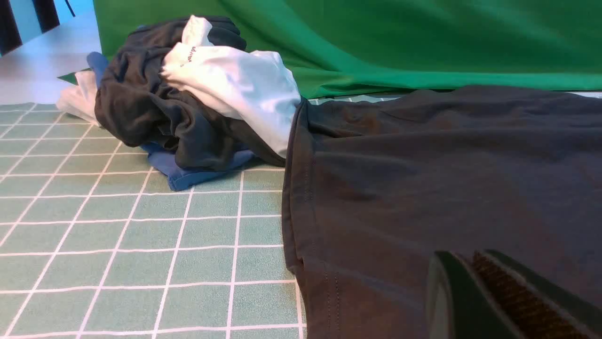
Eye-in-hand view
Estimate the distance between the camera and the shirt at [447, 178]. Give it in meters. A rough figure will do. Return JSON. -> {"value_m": 0.45}
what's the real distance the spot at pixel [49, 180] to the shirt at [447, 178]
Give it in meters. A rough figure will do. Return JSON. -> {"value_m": 0.42}
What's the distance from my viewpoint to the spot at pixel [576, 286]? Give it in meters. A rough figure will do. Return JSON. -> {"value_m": 0.33}
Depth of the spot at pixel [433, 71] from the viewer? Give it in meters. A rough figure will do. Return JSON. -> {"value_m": 0.67}
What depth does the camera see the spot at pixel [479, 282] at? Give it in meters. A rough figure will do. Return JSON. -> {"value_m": 0.10}
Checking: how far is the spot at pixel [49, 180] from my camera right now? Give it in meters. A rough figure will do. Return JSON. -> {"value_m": 0.45}
